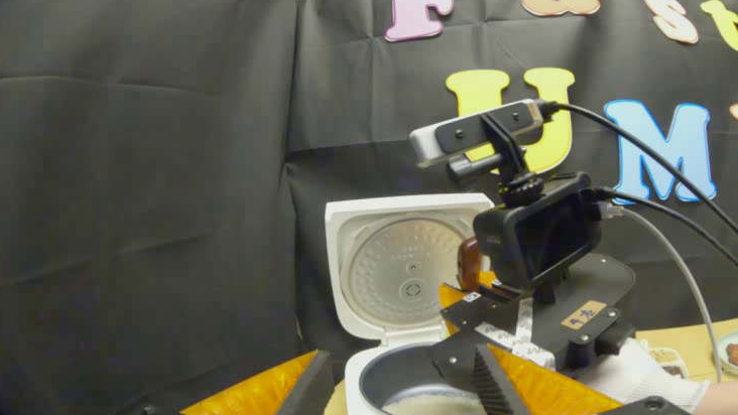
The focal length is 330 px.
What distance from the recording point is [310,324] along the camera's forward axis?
1063 millimetres

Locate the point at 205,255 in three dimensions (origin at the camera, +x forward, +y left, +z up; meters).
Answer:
(0.758, 0.431, -0.139)

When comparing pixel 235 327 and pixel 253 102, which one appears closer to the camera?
pixel 235 327

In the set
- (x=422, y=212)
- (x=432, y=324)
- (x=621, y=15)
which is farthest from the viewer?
(x=621, y=15)

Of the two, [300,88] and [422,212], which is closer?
[422,212]

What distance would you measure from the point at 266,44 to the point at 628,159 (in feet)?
3.960

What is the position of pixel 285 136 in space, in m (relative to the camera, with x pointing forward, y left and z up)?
(1.050, 0.287, 0.273)

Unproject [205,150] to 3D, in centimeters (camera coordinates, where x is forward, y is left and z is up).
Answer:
(77.3, 44.2, 17.1)

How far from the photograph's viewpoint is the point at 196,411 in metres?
0.077

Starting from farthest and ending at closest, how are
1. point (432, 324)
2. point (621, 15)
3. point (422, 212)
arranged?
1. point (621, 15)
2. point (432, 324)
3. point (422, 212)

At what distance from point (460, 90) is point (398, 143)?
25.8cm

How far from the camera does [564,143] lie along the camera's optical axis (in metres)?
0.748

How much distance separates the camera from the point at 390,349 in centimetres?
47.9

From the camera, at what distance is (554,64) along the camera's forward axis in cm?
74.2

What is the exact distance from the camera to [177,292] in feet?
2.216

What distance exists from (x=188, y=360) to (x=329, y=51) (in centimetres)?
116.6

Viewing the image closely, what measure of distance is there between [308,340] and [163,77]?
3.505 feet

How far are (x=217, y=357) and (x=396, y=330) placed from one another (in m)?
0.549

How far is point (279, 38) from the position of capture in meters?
0.978

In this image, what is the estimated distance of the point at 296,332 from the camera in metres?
0.986

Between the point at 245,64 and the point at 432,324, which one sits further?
the point at 245,64

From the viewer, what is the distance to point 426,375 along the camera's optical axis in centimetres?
50.7

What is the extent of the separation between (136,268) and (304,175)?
24.08 inches
